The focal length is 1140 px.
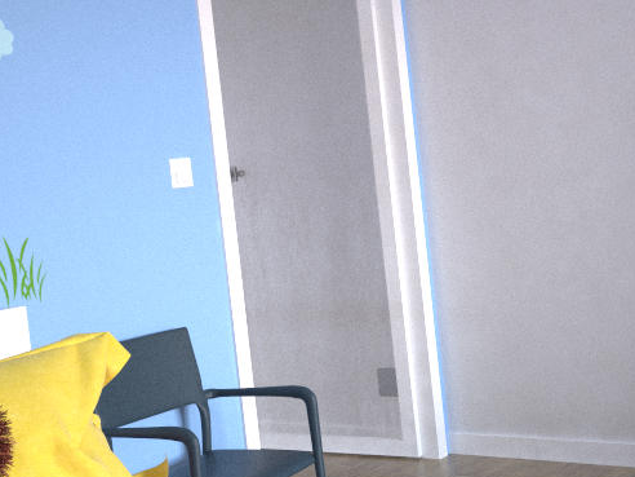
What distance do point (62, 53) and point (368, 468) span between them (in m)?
1.92

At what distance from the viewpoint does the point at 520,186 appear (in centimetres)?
386

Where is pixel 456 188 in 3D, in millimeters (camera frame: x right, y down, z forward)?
(487, -177, 4022)

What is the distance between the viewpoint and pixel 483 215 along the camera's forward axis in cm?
397

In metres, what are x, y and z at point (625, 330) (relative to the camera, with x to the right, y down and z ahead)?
(0.99, 0.29, 3.68)

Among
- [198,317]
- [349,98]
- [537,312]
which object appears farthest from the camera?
[349,98]

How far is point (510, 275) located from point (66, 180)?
170cm

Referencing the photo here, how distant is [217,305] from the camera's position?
3.25 meters

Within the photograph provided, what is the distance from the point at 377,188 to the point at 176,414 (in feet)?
4.34

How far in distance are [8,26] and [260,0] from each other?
170 centimetres

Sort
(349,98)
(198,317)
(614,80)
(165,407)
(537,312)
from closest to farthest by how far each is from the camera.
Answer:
1. (165,407)
2. (198,317)
3. (614,80)
4. (537,312)
5. (349,98)

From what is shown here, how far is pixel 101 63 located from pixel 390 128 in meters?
1.37

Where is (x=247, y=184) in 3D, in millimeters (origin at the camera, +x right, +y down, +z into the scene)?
(-273, -210, 4425)

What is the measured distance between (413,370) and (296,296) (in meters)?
0.55

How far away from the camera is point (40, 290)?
2.77 m

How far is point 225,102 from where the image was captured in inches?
175

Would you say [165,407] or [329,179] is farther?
[329,179]

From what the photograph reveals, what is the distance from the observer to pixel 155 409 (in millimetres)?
2928

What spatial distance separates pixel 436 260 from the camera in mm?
4102

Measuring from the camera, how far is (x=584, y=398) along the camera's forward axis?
3.80 meters

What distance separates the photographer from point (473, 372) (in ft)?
13.3

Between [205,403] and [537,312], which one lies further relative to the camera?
[537,312]

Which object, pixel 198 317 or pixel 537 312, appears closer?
pixel 198 317
